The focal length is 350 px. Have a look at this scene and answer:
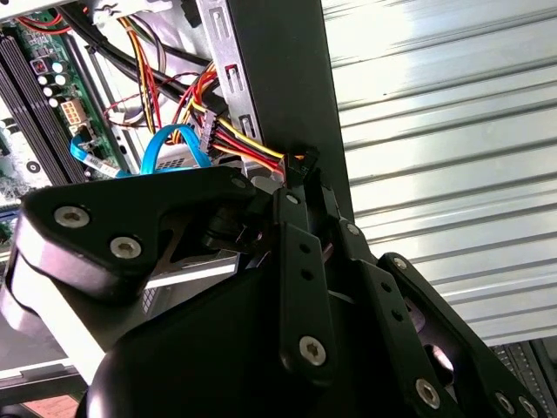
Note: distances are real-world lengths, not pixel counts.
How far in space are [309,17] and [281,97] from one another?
1.27 inches

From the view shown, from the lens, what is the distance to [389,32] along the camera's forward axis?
0.963 feet

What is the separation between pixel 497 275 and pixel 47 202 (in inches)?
19.09

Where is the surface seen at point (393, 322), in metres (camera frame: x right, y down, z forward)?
(0.028, 0.028, 0.082)

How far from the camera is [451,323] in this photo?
0.322 feet

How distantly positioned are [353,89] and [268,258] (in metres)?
0.26

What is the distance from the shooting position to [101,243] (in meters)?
0.07

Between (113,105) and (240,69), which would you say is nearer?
(240,69)

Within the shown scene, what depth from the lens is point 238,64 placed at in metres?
0.15

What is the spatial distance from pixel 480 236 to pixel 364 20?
273 millimetres

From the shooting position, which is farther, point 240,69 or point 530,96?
point 530,96

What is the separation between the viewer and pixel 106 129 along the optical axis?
314 mm

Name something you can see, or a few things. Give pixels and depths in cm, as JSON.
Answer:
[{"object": "small black power plug", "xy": [302, 158], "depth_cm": 15.5}]

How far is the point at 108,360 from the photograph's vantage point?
57mm

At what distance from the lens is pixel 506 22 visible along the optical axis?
291 millimetres

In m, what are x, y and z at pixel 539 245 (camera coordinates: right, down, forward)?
(0.310, 0.044, 0.403)

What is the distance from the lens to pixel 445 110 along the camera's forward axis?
0.33m

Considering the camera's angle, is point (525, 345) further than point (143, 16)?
Yes
